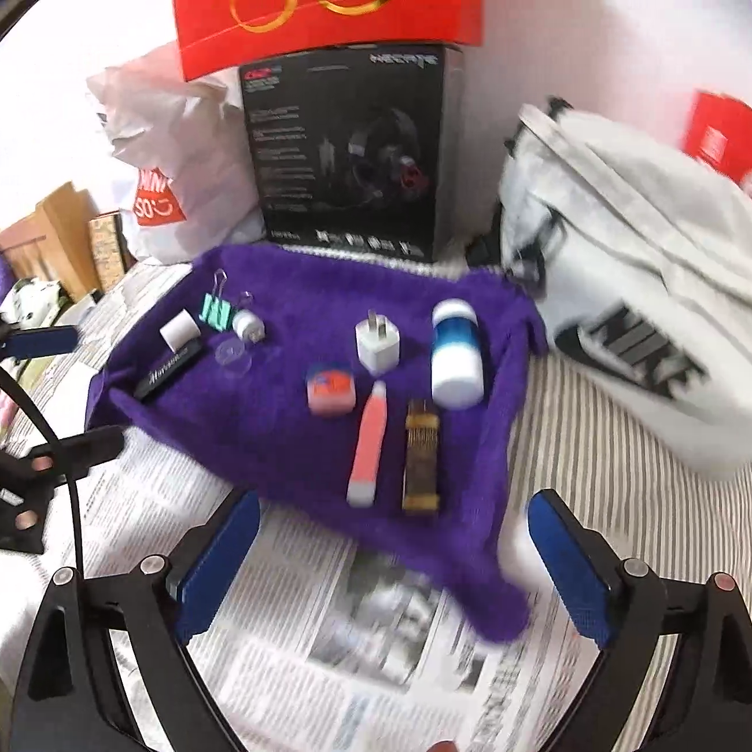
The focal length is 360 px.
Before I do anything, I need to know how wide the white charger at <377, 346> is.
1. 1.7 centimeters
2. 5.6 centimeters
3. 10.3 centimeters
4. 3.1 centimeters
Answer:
4.
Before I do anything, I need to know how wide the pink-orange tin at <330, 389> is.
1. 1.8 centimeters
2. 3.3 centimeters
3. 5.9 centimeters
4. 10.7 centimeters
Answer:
2.
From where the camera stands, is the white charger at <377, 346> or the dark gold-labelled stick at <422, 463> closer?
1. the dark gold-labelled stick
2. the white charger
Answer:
1.
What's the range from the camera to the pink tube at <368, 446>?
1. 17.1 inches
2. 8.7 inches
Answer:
2.
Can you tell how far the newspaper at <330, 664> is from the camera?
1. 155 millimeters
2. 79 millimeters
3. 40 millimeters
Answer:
1.
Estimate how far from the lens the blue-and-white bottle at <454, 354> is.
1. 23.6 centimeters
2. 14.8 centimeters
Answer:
1.
